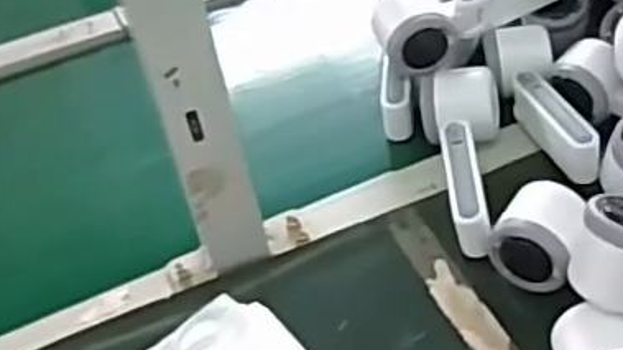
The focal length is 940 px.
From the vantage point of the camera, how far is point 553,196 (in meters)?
0.614

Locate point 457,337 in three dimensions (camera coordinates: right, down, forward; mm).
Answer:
(96, 106, 609)

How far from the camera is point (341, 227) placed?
684 millimetres

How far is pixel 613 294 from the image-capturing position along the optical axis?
539 millimetres

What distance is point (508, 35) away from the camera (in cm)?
75.4

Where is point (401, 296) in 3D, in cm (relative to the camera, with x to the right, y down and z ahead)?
(6.2, 8.2, 63.6)

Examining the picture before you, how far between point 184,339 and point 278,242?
14.1cm

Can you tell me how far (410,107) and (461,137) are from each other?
8.4 cm

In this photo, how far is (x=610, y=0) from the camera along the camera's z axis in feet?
2.553

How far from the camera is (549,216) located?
60.1 cm

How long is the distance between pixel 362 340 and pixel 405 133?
0.692 ft

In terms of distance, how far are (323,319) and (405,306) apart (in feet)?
0.182

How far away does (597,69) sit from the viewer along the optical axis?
0.690 metres

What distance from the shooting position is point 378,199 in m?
0.708

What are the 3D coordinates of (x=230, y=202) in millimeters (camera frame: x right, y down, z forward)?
(-51, 18, 628)

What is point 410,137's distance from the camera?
759mm
